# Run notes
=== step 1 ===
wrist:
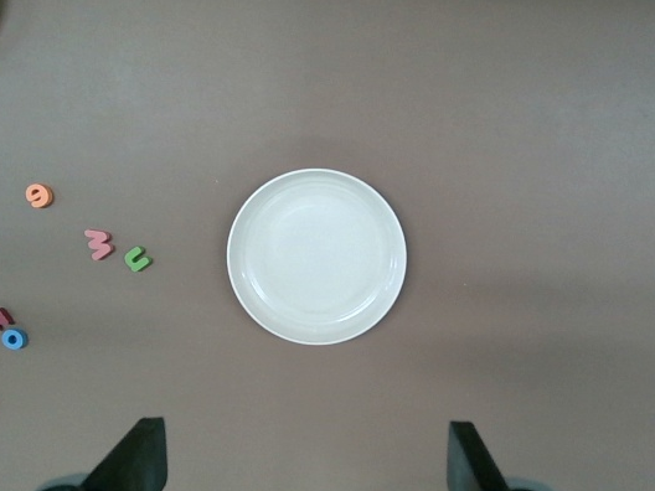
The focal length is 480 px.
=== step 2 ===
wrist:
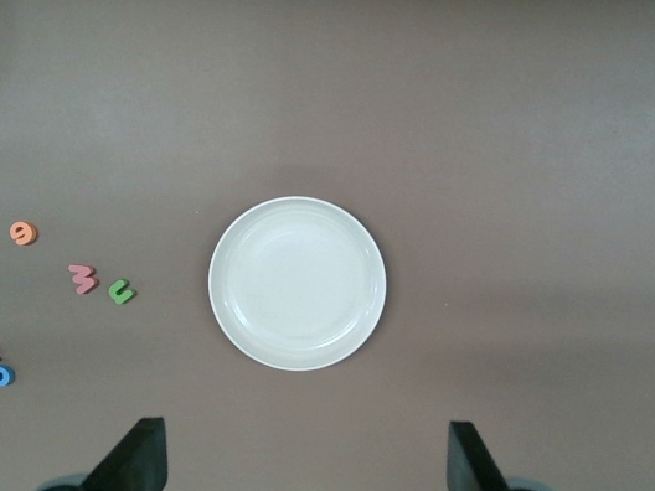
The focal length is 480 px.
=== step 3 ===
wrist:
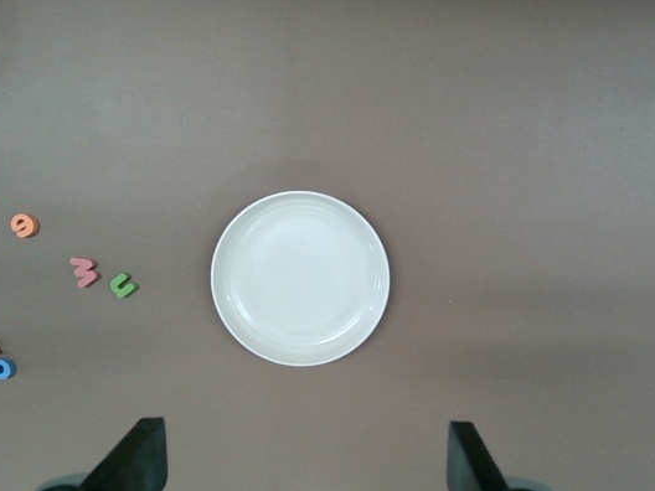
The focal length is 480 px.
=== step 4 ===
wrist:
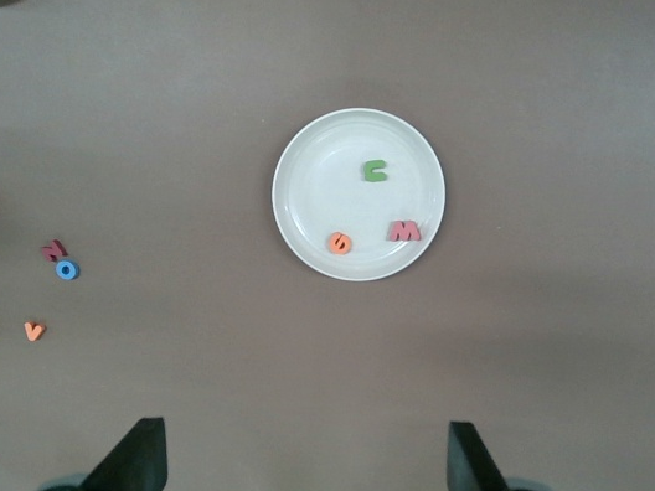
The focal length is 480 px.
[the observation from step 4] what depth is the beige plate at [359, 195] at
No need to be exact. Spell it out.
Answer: Fifty-seven centimetres.
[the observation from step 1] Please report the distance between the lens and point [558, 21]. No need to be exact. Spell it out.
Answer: Fifty centimetres.
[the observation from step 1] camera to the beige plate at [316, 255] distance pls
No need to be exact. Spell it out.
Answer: Fifty-five centimetres.
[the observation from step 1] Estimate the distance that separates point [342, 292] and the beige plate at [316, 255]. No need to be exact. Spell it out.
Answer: Five centimetres.
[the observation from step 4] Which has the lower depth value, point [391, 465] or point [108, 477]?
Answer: Point [108, 477].
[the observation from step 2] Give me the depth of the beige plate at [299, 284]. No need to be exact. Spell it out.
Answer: Fifty-five centimetres.
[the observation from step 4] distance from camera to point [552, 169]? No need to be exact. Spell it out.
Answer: Fifty-five centimetres.
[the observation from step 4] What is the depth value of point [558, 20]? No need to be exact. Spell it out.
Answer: Fifty-two centimetres.
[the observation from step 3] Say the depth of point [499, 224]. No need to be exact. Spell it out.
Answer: Fifty-four centimetres.
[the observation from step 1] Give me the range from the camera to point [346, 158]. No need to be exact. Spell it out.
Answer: Fifty-four centimetres.
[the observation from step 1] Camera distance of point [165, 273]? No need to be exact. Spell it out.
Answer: Fifty-seven centimetres.
